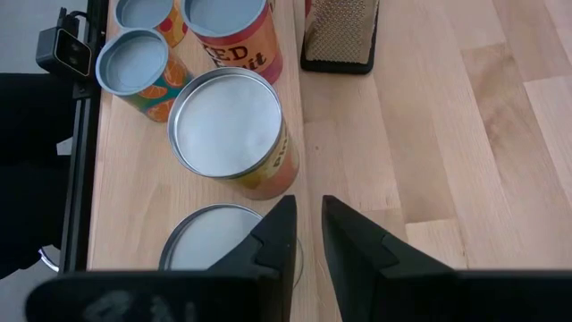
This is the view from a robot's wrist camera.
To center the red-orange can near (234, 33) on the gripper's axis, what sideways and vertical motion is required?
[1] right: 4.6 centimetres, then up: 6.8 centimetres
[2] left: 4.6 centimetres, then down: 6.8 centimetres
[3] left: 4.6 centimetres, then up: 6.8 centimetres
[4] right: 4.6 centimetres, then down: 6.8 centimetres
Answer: 3
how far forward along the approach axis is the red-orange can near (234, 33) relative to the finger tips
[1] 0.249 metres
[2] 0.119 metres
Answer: 2
